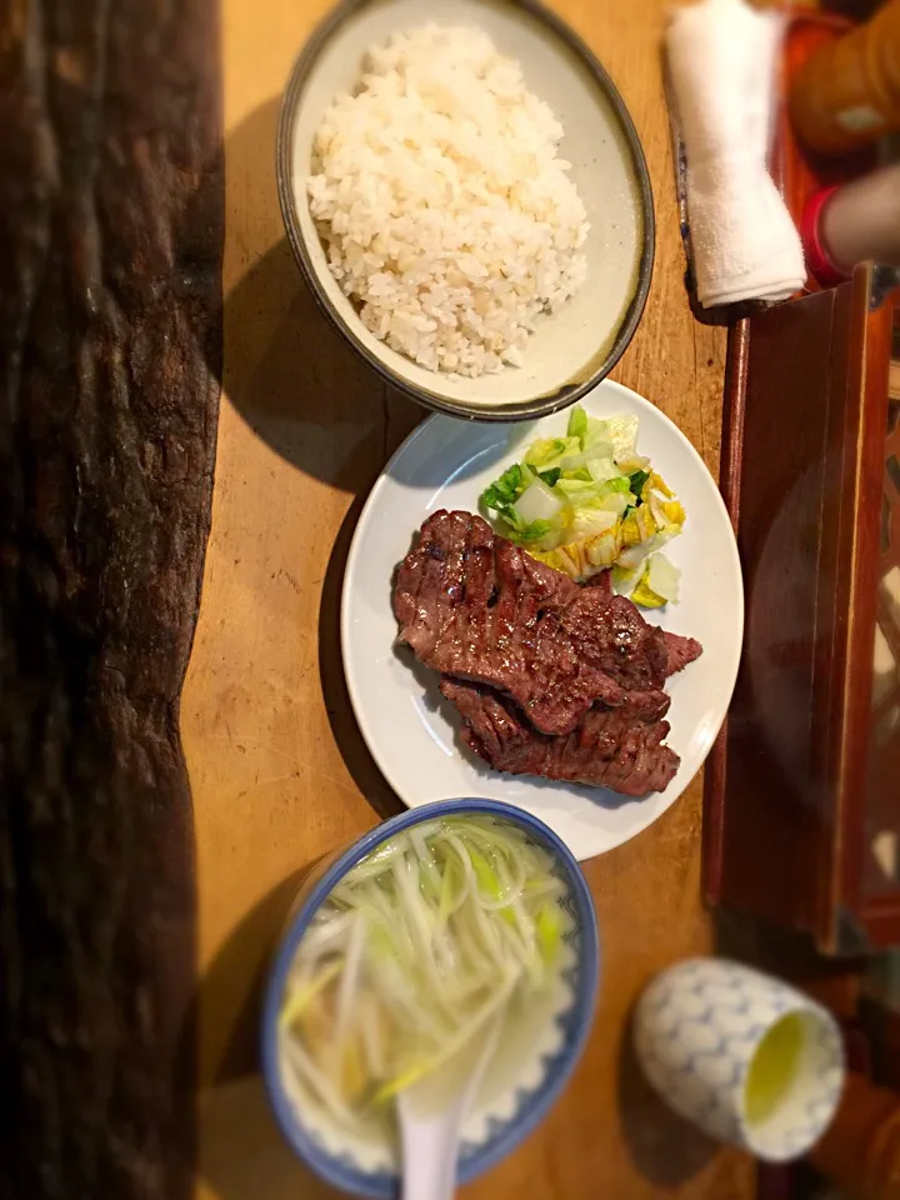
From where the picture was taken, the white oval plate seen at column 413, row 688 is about 511 mm away.
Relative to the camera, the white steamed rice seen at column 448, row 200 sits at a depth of 452 mm.
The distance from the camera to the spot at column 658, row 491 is 549 mm.
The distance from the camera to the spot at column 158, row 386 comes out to 466 mm.
